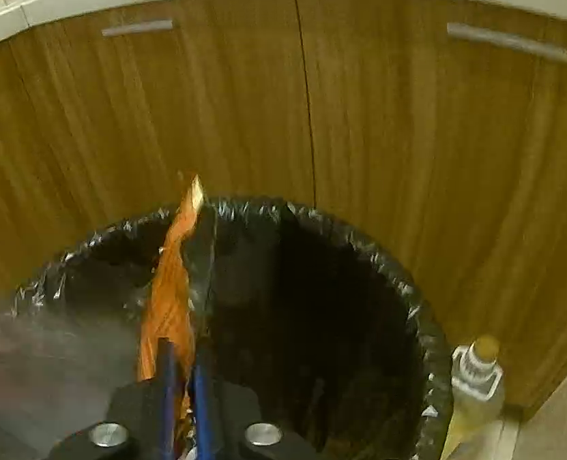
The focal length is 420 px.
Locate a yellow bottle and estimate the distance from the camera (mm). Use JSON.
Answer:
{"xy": [475, 389], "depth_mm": 537}

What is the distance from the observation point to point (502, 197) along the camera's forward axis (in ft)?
1.588

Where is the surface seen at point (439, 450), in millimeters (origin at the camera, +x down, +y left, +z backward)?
(87, -70, -149)

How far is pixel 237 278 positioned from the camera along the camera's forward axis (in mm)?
296

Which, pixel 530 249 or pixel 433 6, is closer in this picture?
pixel 433 6

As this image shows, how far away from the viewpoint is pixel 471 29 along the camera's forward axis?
1.231ft

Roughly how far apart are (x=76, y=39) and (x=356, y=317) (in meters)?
0.640

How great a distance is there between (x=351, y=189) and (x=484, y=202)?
0.620 feet

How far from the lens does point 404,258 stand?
61.8 centimetres

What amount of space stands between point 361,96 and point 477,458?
0.677 meters

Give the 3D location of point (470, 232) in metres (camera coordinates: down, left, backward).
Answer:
(0.001, -0.260, -0.539)

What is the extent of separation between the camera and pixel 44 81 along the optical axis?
67.2 cm

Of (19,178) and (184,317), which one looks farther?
(19,178)

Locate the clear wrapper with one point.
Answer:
[49,355]

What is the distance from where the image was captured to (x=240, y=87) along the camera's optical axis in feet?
1.816

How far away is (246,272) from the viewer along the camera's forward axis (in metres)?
0.294

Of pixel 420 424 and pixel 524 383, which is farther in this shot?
pixel 524 383

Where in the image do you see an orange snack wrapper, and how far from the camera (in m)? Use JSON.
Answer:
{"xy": [175, 273], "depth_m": 0.128}

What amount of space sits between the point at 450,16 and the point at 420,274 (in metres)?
0.377

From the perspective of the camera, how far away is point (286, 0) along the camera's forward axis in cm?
44.2

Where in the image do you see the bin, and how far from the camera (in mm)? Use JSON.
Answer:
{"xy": [390, 273], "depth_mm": 229}
